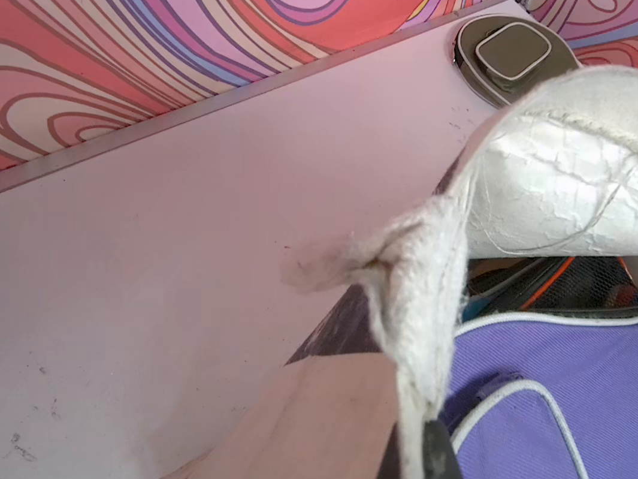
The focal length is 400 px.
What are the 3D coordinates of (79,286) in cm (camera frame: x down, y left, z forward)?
(3.6, 19.5, 40.3)

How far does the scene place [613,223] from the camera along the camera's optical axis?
0.161 meters

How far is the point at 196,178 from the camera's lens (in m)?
0.456

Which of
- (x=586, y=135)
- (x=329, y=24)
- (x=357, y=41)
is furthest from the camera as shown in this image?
(x=357, y=41)

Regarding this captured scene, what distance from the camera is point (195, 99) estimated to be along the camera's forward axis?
51.6cm

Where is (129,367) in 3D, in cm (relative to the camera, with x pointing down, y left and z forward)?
(9.6, 14.5, 37.5)

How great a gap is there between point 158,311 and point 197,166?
147 mm

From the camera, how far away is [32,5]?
0.372m

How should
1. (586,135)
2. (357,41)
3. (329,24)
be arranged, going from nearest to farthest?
(586,135)
(329,24)
(357,41)

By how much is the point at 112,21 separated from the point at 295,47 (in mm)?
203

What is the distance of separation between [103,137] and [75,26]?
116 mm

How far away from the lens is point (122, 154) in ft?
1.523

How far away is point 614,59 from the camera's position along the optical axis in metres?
0.606

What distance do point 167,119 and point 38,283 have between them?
199 millimetres

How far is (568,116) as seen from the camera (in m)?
0.145

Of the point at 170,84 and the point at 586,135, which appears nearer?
the point at 586,135

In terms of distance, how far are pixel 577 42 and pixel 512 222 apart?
713mm

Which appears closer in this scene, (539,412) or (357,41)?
(539,412)

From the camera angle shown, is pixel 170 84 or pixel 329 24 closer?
pixel 170 84

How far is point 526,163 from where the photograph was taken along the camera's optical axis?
153mm

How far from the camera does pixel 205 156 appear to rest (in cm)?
46.8

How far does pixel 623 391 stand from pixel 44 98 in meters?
0.513

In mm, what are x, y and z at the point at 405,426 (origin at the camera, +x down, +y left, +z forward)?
(34, -17, 77)
